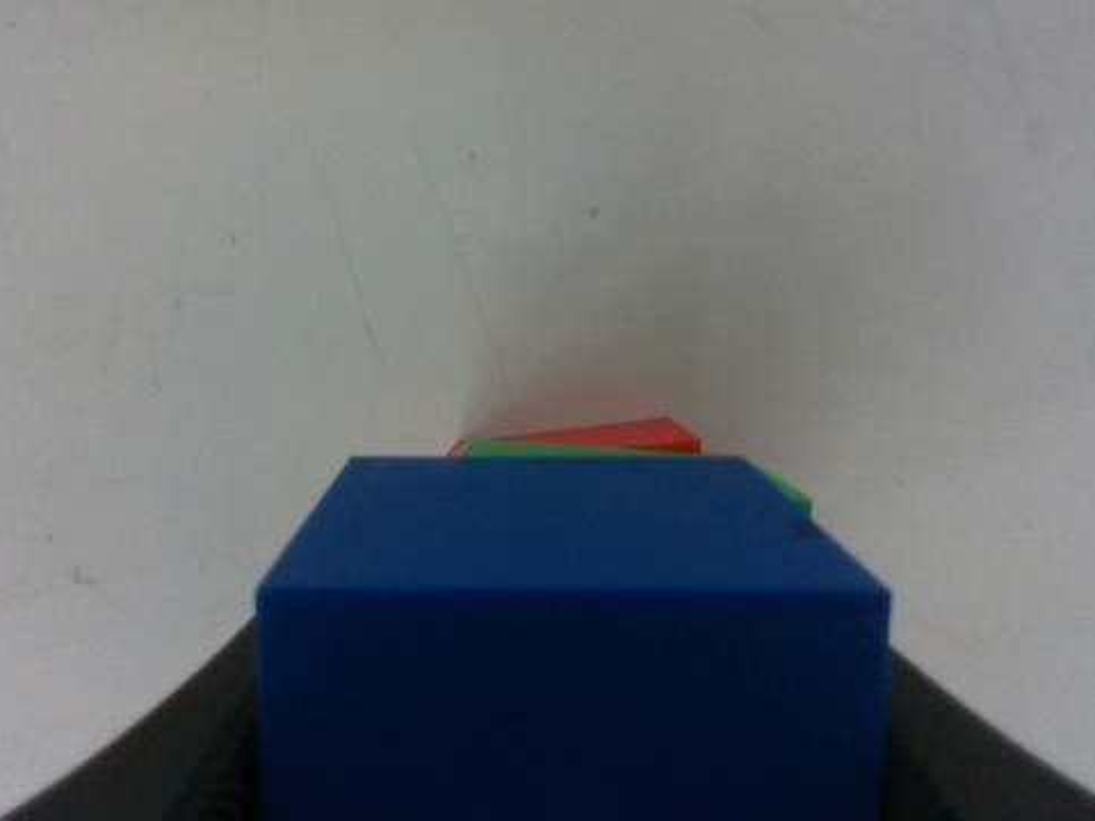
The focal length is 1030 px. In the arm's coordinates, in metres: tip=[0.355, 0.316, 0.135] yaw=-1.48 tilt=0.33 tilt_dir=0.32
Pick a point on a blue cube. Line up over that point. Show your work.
Blue cube: at (573, 635)
Going straight down, the gripper lands at: (548, 683)
Error right in the picture: about 0.003 m
Error up in the picture: about 0.010 m
Picture right, in the arm's axes = (cos(yaw), sin(yaw)) = (cos(-1.48), sin(-1.48)) = (0.091, -0.996)
Picture up, in the arm's axes = (-sin(yaw), cos(yaw)) = (0.996, 0.091)
Move = error right * picture right + error up * picture up = 0.003 * (0.091, -0.996) + 0.010 * (0.996, 0.091) = (0.010, -0.002) m
New position = tip + move = (0.355, 0.316) + (0.010, -0.002) = (0.365, 0.314) m
Length of the move = sqrt(0.010^2 + (-0.002)^2) = 0.010 m
Lined up before moving (within 0.02 m)? 0.010 < 0.02, so yes
